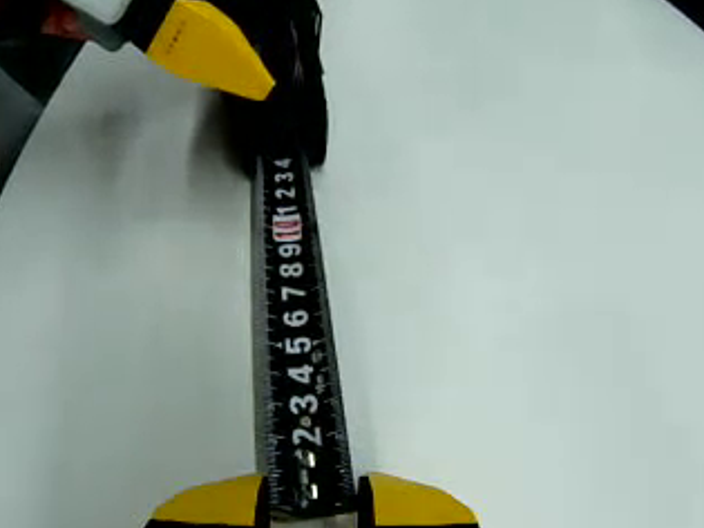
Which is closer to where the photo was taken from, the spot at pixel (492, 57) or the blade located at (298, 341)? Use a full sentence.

Of the spot at pixel (492, 57) and the blade located at (298, 341), the one in front from the camera's view is the blade located at (298, 341).

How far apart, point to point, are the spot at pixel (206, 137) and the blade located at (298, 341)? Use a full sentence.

Measured in 3D, the distance from the spot at pixel (206, 137) to the blade located at (298, 341) is 14.5 centimetres.

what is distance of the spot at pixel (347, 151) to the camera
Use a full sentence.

In this image, the depth of the spot at pixel (347, 151) is roughly 22.2 centimetres.

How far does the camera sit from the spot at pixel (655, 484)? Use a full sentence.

In camera coordinates, the spot at pixel (655, 484) has a depth of 12.5 centimetres.

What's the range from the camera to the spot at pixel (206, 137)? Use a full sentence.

The image puts the spot at pixel (206, 137) at a depth of 23.6 centimetres.

